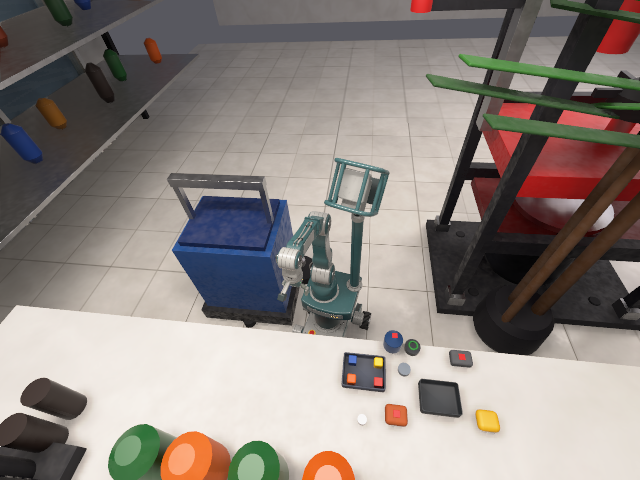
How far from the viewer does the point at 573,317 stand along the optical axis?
7.720ft

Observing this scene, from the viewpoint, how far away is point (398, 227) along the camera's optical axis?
3168mm

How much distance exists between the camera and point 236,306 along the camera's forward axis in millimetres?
2424

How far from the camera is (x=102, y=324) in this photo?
1558mm

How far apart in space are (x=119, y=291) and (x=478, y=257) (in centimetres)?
301.0

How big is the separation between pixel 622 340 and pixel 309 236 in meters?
2.671

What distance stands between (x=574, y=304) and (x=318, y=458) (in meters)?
2.480

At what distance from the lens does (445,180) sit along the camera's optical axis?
3616 mm

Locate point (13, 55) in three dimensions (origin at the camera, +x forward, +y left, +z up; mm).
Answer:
(2306, 2277, 1370)

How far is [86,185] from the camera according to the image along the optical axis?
12.921ft

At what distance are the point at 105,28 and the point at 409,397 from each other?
363.5 centimetres

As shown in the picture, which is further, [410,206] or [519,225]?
[410,206]

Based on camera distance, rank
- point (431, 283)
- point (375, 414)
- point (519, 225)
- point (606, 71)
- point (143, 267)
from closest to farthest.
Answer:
point (375, 414) → point (519, 225) → point (431, 283) → point (143, 267) → point (606, 71)

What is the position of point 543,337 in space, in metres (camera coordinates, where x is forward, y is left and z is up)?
(2.058, -1.481, -0.646)

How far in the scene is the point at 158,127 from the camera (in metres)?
4.836

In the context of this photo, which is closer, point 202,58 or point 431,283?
point 431,283

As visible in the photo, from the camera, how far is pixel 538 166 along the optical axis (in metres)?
1.608

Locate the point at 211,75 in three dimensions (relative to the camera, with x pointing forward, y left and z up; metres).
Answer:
(6.111, 2.136, 3.238)

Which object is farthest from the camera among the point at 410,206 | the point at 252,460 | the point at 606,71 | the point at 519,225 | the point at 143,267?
the point at 606,71

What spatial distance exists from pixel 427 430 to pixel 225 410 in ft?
2.627

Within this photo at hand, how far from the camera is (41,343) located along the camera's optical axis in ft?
4.948

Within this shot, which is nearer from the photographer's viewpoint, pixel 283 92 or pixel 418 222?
pixel 418 222

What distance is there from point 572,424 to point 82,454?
1863 millimetres
